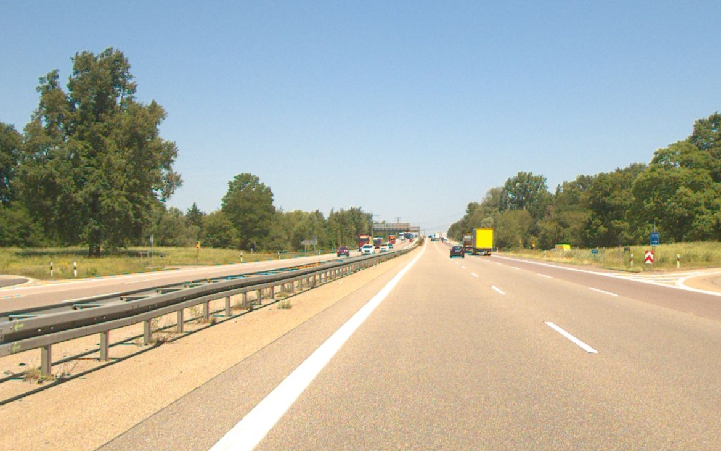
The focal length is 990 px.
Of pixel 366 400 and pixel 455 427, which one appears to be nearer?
pixel 455 427

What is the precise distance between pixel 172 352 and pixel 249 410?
18.0 feet

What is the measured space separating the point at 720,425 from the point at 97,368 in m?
7.77

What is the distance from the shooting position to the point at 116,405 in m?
9.75

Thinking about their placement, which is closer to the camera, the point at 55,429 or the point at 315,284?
the point at 55,429

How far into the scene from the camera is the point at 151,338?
15530 mm

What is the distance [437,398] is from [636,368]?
12.2 feet

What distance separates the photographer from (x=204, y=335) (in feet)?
56.8

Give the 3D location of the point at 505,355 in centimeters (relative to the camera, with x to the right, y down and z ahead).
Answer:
(206, 177, 1409)

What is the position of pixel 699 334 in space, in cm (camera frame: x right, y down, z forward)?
(621, 191, 1778)

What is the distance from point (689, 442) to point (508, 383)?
11.2 feet

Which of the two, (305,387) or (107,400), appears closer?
(107,400)

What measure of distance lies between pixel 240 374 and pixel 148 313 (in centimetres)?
262

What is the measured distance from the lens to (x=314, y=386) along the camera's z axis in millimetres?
11038

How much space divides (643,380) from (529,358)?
245cm

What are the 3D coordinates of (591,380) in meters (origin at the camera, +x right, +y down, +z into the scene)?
(2.68, 1.71, 11.34)

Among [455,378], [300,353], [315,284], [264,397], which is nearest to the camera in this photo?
[264,397]

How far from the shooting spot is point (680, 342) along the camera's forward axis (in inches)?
641

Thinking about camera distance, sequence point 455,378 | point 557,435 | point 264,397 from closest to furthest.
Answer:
point 557,435 < point 264,397 < point 455,378

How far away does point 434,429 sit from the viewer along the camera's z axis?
8.32 m

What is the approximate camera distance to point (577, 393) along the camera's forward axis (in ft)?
34.1

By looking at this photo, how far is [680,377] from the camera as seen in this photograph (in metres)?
11.6

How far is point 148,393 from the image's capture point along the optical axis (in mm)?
10425
